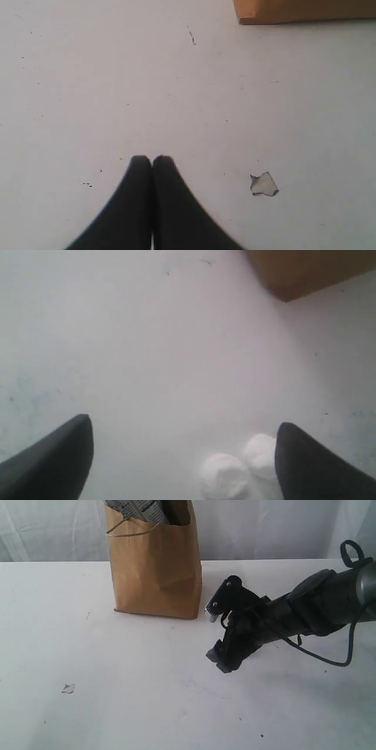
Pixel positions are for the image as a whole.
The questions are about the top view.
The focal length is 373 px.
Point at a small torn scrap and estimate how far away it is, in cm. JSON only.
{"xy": [263, 184], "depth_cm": 29.6}
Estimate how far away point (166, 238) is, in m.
0.074
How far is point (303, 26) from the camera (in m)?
0.453
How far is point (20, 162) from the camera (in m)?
0.337
